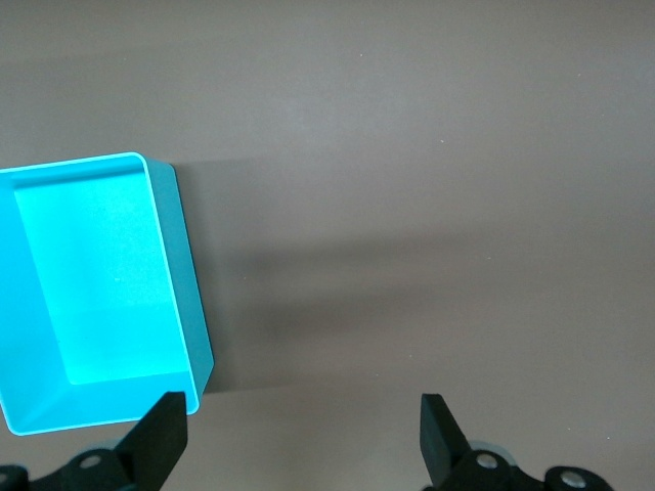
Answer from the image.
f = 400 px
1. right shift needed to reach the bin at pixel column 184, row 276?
No.
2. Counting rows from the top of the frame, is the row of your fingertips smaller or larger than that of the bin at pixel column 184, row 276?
The row number is larger for the fingertips.
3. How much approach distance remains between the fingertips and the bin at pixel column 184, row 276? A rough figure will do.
Around 14 in forward.
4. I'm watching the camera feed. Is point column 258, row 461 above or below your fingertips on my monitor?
Point column 258, row 461 appears below the fingertips in the 2D image.
